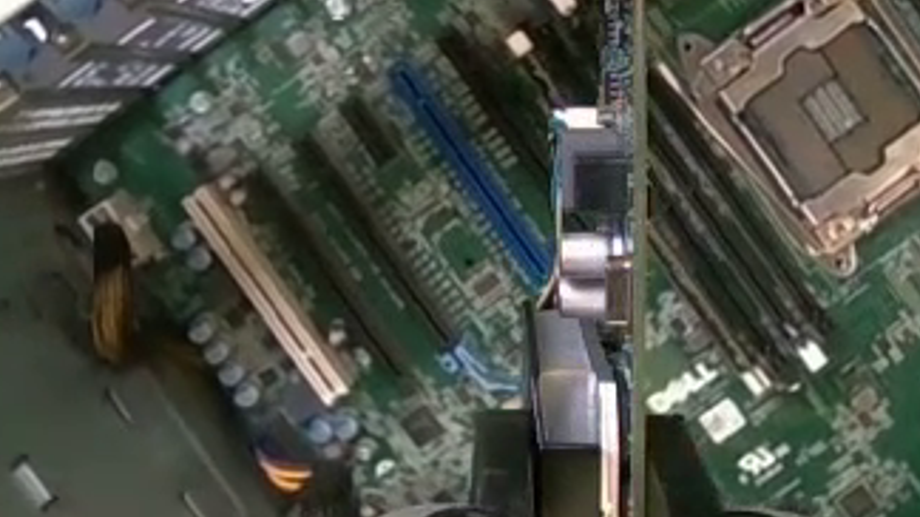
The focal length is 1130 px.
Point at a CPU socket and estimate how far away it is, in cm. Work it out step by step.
Pixel: (822, 92)
Endpoints: (764, 17), (900, 207)
Span in the image = sqrt((900 - 764)**2 + (207 - 17)**2) = 234 px
Real span ~ 8.1 cm
Distance from the camera = focal length * real span / span in the image = 1130 * 8.1 / 234 = 39.1 cm
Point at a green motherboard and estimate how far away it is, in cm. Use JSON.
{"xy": [367, 126], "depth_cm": 38.4}
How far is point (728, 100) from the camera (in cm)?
38.8
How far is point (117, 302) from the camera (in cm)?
32.5
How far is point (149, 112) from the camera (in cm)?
39.0
